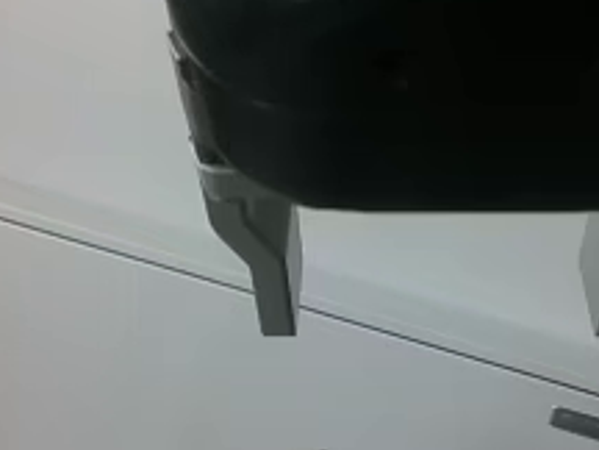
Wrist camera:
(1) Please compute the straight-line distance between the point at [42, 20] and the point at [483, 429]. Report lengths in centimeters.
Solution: Roughly 97 cm.
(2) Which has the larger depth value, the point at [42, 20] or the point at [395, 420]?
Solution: The point at [42, 20] is further.
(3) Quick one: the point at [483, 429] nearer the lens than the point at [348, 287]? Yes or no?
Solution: Yes
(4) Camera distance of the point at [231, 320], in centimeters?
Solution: Its depth is about 120 cm.
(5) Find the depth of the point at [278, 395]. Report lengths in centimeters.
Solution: It's roughly 119 cm from the lens.
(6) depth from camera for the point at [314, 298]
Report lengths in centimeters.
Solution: I'd say 121 cm.
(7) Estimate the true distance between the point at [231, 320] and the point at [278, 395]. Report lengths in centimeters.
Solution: approx 13 cm
